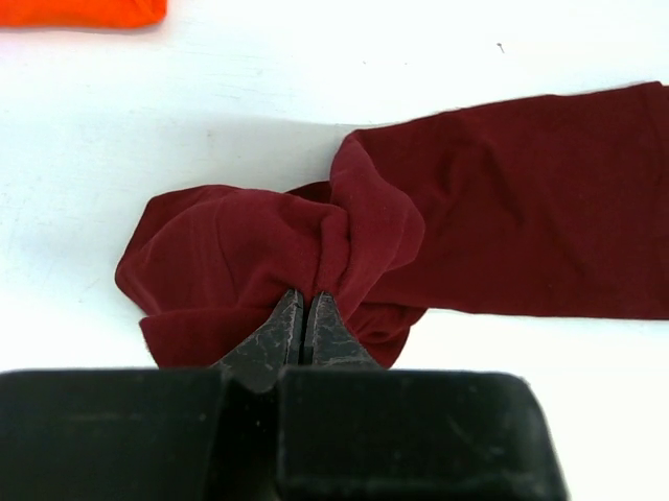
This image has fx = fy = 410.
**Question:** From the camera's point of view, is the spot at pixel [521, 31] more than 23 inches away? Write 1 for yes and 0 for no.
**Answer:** 0

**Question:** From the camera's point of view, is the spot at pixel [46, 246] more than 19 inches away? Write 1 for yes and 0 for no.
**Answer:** 0

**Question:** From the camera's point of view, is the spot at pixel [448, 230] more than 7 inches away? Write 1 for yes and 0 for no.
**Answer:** 1

